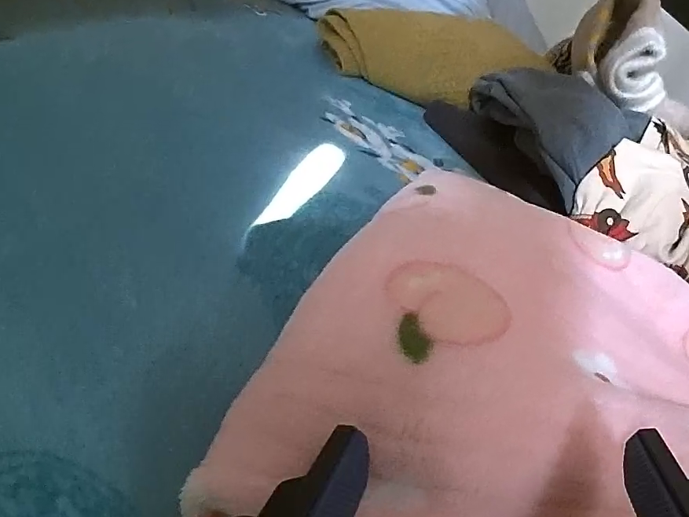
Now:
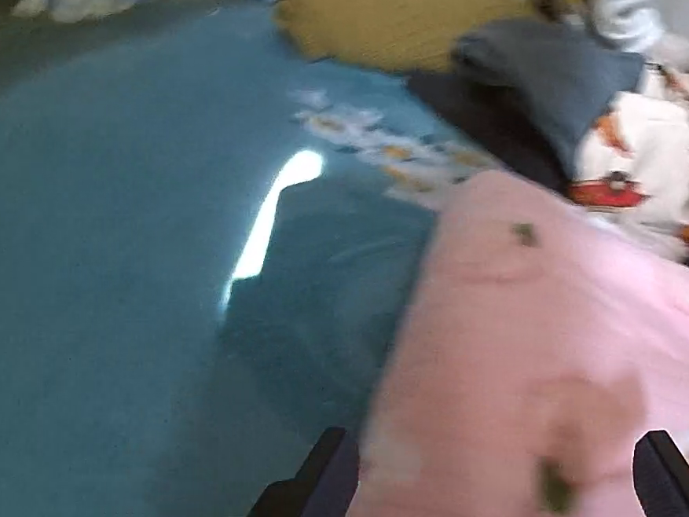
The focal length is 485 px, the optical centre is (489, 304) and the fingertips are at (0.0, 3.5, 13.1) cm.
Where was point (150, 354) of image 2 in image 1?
[170, 262]
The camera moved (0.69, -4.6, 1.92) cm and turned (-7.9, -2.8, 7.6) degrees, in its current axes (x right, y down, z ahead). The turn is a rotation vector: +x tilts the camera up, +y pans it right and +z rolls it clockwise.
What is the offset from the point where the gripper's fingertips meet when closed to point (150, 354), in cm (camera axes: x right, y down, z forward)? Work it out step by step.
Match in image 1: (170, 262)
Lens distortion: too large to triangulate
Depth by eye ≈ 16.1 cm
Right of the camera ≈ -13.8 cm
Down from the camera ≈ 2.0 cm
Offset = (right, down, depth) - fingertips = (-13.8, 2.0, 16.1) - (0.0, 3.5, 13.1) = (-13.8, -1.5, 3.0) cm
Is that point where the fingertips would close? no
